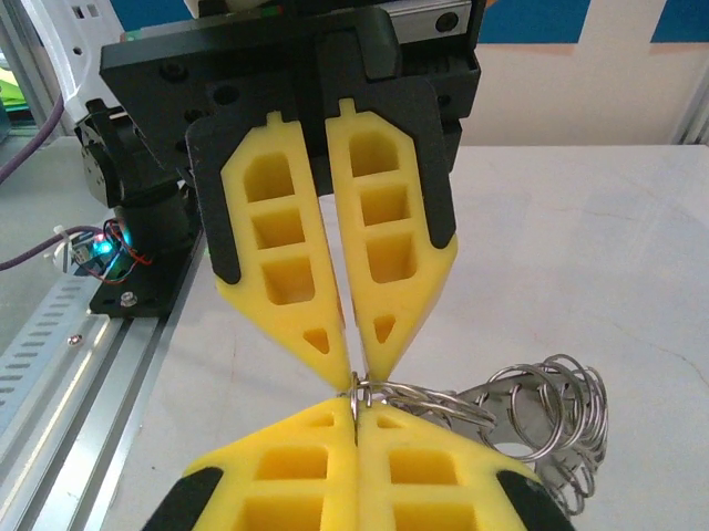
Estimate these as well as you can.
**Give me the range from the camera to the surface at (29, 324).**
Around 14.4 in

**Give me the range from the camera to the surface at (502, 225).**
Around 19.1 in

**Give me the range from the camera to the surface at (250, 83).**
Around 4.0 in

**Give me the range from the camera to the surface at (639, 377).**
Around 12.8 in

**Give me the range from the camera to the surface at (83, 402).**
Around 12.1 in

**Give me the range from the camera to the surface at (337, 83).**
Around 3.9 in

